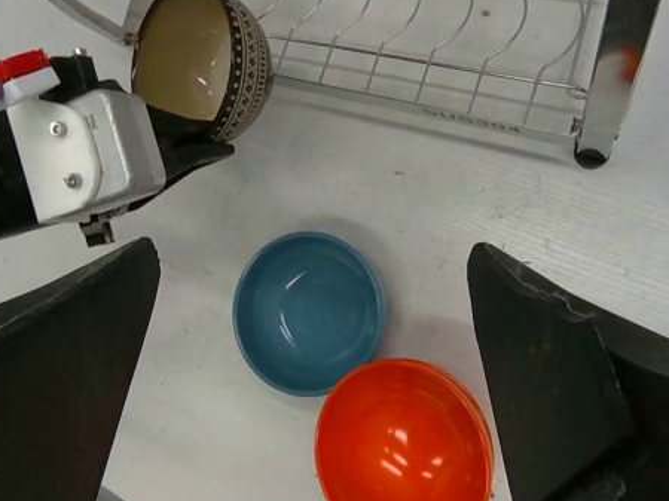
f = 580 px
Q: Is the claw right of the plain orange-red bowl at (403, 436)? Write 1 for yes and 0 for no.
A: 0
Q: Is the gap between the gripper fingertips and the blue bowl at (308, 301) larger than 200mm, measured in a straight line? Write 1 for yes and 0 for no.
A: 1
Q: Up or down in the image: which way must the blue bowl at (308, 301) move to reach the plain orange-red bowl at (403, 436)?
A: Down
